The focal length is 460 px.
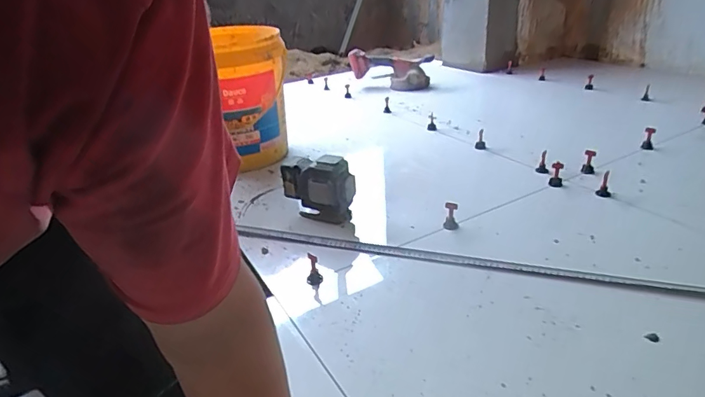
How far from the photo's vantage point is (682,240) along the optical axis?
0.837m

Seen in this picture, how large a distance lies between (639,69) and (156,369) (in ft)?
6.752

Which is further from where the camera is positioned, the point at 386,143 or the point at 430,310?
the point at 386,143

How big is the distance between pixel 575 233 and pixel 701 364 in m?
0.327

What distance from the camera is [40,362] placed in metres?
0.503

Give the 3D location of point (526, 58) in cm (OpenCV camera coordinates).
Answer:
(79.8, -63.8, 212.4)

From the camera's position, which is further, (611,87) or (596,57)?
(596,57)

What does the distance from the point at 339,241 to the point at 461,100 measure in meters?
0.983

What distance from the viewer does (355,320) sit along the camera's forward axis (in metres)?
0.733

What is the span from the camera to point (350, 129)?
179.7 centimetres

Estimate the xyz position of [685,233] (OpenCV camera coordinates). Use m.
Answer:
(0.614, 0.065, 0.856)

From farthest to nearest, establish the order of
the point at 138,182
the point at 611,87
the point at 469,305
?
1. the point at 611,87
2. the point at 469,305
3. the point at 138,182

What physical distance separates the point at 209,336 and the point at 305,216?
719mm

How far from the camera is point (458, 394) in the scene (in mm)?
598

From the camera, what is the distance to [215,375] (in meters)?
0.345

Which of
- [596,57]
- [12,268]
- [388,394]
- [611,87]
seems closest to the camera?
[12,268]

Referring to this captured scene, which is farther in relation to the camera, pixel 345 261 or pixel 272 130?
pixel 272 130

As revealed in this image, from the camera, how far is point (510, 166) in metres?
1.263

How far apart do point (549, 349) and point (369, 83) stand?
5.283 feet

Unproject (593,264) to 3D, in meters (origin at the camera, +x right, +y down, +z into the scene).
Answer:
(0.421, 0.115, 0.810)

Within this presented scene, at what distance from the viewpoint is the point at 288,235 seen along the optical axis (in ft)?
3.205

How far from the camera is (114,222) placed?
0.807ft

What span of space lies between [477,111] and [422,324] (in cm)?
107.5
